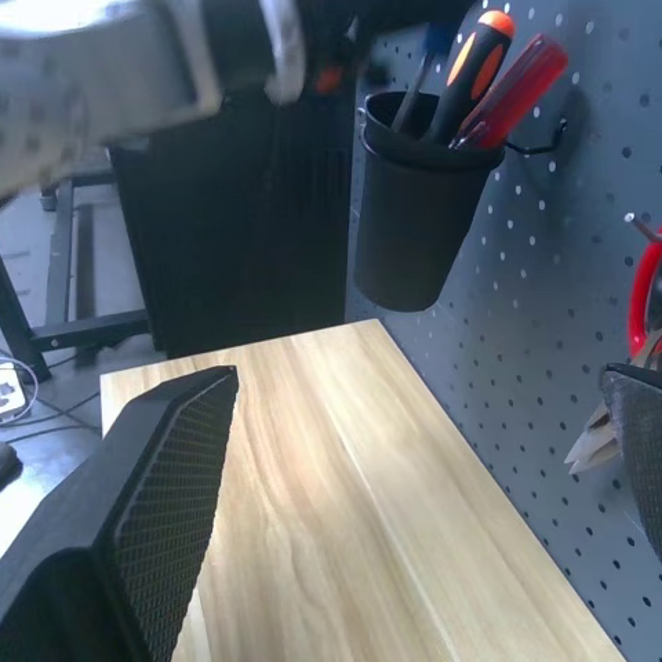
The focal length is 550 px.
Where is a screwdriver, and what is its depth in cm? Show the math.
Pixel: (472, 75)
Opposite edges: (451, 69), (488, 88)
Apparent span = √((488 - 451)² + (88 - 69)²) = 42 px
Physical span ≈ 2.2 cm
Depth = focal length · physical span / apparent span = 550 · 2.2 / 42 = 28.8 cm
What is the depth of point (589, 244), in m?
0.298
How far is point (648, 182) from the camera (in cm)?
25.7
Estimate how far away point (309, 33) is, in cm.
21.6
